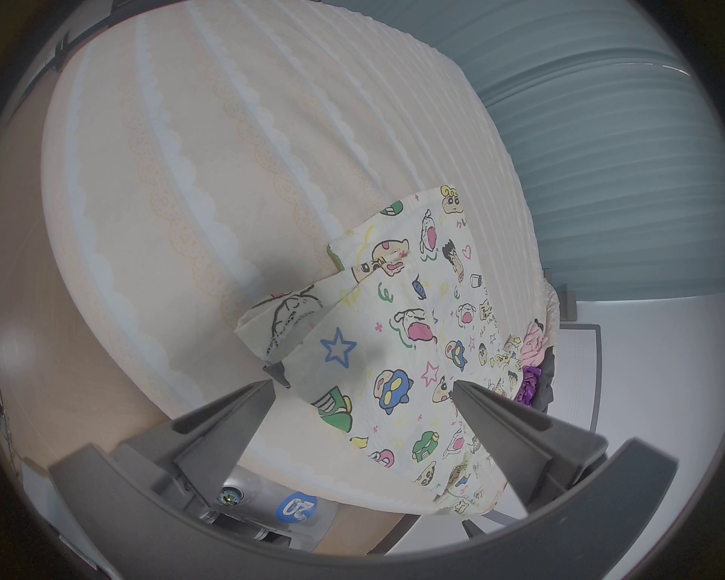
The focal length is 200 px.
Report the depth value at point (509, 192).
around 0.584 metres
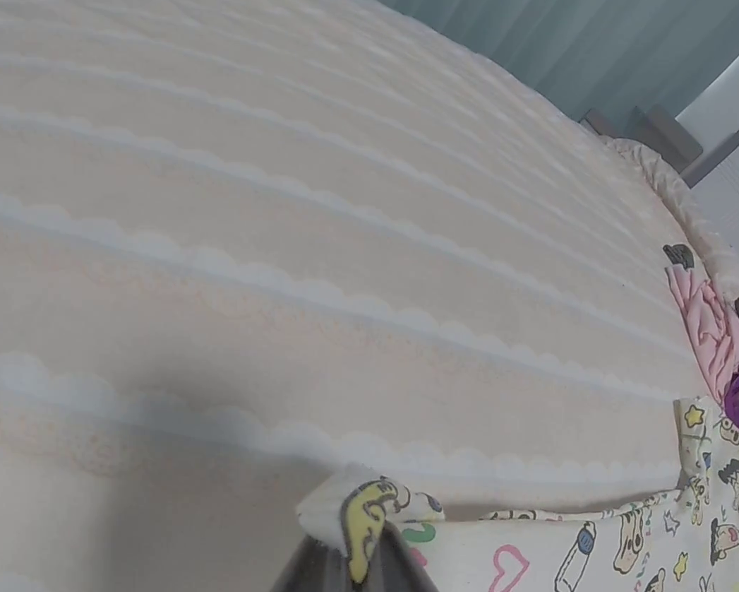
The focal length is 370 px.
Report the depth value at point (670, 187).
around 0.941 metres
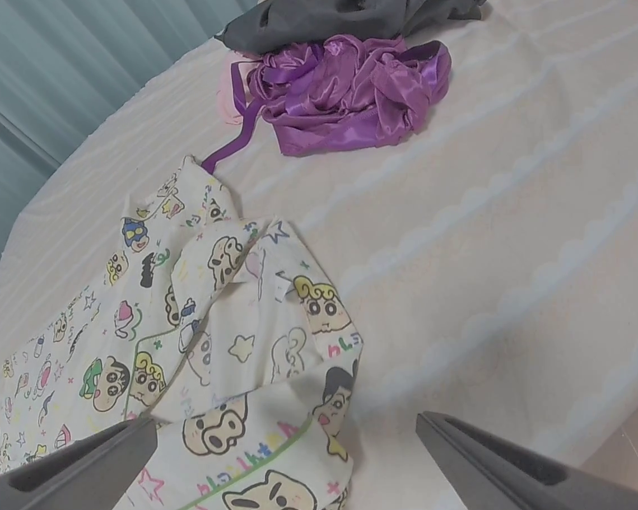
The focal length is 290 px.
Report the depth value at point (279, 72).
around 0.331 metres
